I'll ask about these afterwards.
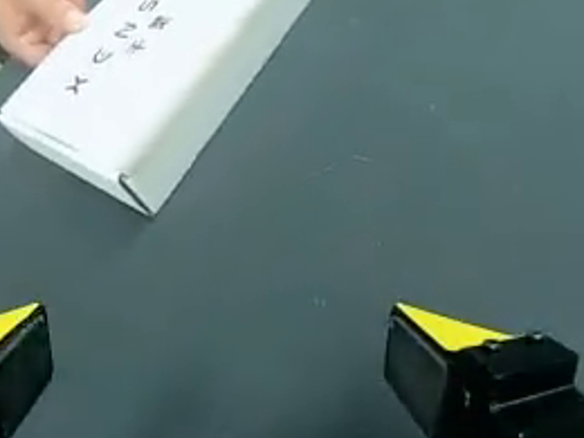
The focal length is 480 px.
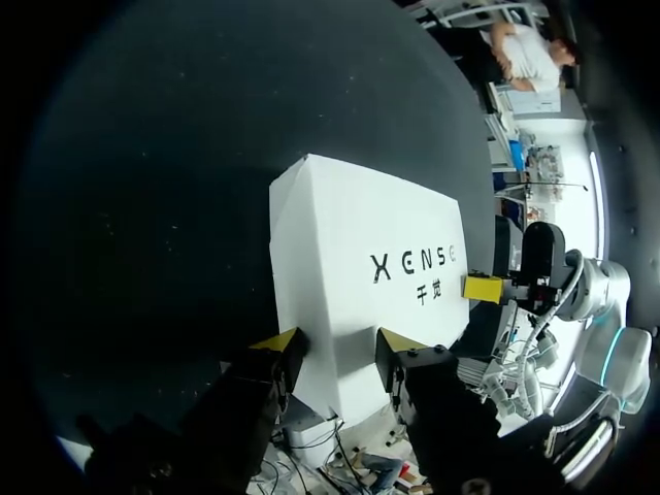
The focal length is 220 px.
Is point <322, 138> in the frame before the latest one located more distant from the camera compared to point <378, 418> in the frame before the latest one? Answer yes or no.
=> Yes.
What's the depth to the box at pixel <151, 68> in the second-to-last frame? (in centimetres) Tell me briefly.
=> About 27.8 centimeters.
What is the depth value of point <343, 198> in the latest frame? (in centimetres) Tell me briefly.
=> Roughly 11.0 centimeters from the viewpoint.
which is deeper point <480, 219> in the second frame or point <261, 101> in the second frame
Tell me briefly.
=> Farther: point <480, 219> in the second frame
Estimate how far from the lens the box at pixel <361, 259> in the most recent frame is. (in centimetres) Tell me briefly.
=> 11.6 centimeters.
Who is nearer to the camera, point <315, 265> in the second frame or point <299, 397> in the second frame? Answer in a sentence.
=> Point <315, 265> in the second frame sits closer.
